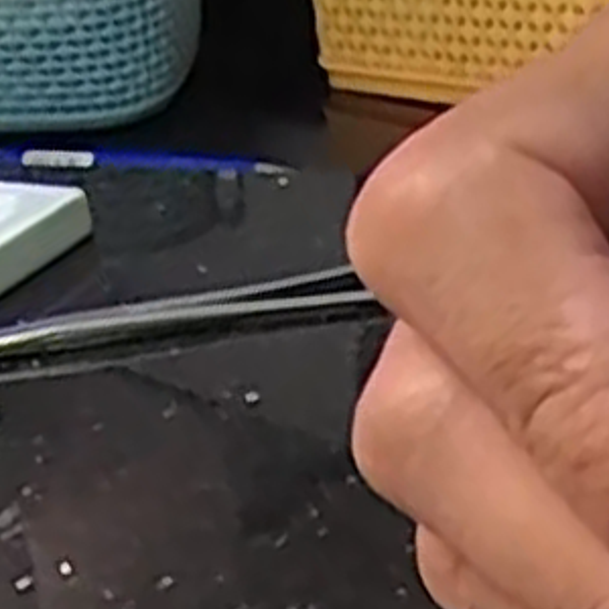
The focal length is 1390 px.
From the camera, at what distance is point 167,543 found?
0.220 meters

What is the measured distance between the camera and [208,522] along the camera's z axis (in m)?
0.225

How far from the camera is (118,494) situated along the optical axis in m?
0.233

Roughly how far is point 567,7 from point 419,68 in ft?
0.206

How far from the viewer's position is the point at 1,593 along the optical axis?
210mm

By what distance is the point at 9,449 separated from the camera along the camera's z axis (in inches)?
9.80

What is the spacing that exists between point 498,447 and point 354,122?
14.87 inches

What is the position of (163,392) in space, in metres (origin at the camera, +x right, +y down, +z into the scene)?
(-0.027, 0.017, 0.266)

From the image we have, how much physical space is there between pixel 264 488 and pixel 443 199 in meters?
0.117

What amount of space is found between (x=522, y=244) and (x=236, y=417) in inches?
5.38

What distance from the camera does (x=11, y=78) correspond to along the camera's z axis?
0.472m

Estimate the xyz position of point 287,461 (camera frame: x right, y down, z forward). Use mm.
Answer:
(-3, 27, 238)

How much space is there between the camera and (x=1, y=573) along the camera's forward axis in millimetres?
216

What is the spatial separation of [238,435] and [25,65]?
0.257m

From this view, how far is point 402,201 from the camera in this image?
0.126 meters

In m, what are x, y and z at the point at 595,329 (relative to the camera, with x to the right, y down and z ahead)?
(0.025, 0.002, 0.118)

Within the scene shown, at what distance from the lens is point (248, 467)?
23.7 cm
